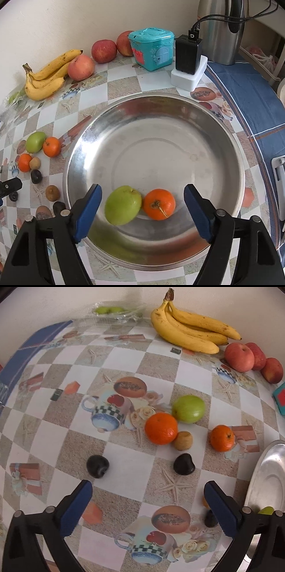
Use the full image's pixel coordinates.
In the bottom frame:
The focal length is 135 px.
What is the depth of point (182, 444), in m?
0.16
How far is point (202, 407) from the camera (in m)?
0.16
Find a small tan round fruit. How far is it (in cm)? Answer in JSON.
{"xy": [183, 441], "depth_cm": 15.8}
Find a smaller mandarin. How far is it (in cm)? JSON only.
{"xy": [222, 438], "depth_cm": 15.5}
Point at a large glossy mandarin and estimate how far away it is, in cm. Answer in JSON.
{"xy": [161, 428], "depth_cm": 15.1}
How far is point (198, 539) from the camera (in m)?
0.14
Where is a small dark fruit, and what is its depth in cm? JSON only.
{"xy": [210, 519], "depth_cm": 14.0}
